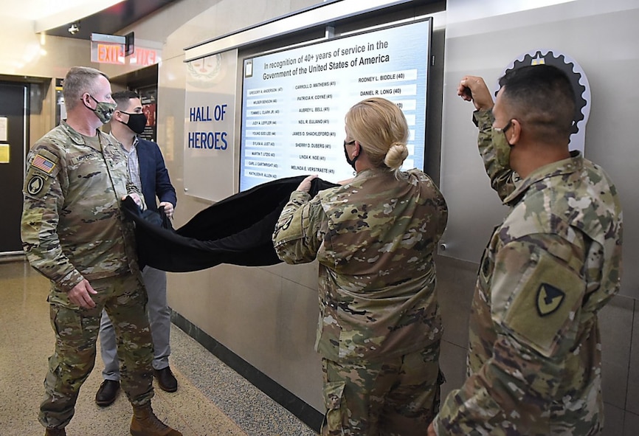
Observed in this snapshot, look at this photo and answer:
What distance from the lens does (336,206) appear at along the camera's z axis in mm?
1628

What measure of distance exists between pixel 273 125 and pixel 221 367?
168cm

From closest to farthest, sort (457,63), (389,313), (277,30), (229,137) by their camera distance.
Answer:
(389,313)
(457,63)
(277,30)
(229,137)

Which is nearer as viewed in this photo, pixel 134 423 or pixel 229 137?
pixel 134 423

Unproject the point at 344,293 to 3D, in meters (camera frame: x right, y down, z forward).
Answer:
(0.08, 0.25, 1.71)

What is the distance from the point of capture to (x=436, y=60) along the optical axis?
2080mm

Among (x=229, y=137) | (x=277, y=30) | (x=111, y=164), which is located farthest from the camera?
(x=229, y=137)

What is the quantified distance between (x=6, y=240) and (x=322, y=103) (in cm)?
551

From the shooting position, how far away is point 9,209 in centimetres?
639

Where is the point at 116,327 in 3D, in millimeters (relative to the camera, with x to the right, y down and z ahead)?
(-961, 521, 2465)

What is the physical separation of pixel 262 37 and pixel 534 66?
2095 mm

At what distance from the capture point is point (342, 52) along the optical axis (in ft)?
7.97

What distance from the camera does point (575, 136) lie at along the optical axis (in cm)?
161

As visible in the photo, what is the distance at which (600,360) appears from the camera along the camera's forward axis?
1.23 metres

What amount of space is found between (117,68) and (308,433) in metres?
4.40

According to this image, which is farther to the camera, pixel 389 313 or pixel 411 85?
pixel 411 85

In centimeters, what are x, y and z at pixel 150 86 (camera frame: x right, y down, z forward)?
(-171, -133, 527)

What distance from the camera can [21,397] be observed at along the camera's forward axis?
300 centimetres

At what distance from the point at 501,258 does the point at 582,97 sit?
77 cm

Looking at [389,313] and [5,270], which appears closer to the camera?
[389,313]

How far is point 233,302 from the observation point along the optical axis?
3.58 meters

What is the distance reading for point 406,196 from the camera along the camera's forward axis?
1.64 m

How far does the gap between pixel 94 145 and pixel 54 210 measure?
0.37 metres
